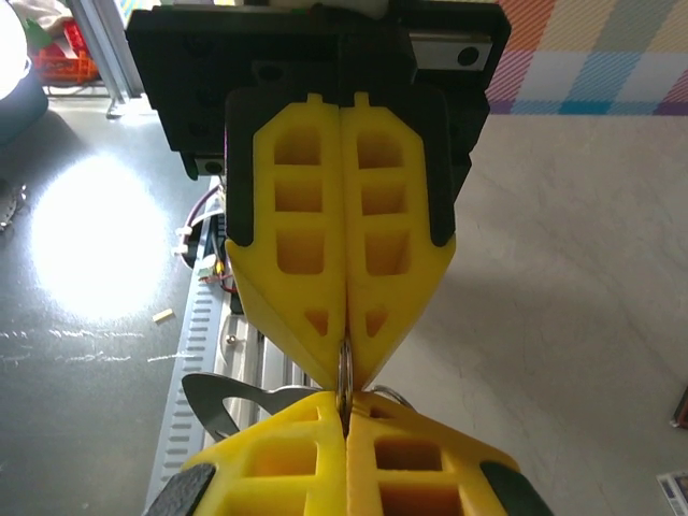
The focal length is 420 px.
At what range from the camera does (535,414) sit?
402mm

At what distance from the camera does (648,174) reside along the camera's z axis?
60.2 cm

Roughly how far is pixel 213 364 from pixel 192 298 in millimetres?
83

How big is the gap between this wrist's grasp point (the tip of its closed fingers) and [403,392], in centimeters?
33.8

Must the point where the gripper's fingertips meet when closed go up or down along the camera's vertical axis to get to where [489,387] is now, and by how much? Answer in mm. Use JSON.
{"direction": "down", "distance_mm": 91}

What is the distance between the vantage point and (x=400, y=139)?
98 mm

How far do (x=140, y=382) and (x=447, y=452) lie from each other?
412mm

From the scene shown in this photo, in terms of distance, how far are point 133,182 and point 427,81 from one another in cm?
53.0

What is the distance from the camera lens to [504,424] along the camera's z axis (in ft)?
1.301

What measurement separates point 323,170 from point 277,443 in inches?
2.22

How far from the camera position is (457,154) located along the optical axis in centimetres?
14.3

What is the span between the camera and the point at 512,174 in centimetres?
59.2

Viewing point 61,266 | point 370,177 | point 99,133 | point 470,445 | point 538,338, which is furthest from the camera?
point 99,133

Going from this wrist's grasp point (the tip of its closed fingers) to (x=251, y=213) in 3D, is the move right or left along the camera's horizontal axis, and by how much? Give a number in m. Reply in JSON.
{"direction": "left", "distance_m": 0.020}

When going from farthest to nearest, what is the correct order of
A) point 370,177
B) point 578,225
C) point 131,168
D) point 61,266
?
point 131,168, point 578,225, point 61,266, point 370,177

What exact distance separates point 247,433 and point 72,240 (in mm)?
530

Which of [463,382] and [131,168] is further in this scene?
[131,168]

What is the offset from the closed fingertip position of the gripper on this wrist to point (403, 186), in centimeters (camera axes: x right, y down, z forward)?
(1.3, -5.2, 0.3)

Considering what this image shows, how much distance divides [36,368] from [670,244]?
29.02 inches

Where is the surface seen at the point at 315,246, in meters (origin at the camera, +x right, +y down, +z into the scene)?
(-0.005, -0.003, 0.094)

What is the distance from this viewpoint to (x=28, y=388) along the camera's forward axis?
0.401 meters

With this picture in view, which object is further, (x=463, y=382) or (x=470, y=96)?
(x=463, y=382)

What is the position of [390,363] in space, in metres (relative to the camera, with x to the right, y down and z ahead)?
(0.052, 0.106, 0.428)

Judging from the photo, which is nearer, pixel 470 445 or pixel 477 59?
pixel 470 445

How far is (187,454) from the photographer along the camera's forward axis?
37.5cm

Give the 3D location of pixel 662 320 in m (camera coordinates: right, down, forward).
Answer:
(0.359, 0.068, 0.464)

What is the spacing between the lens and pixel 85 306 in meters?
0.453
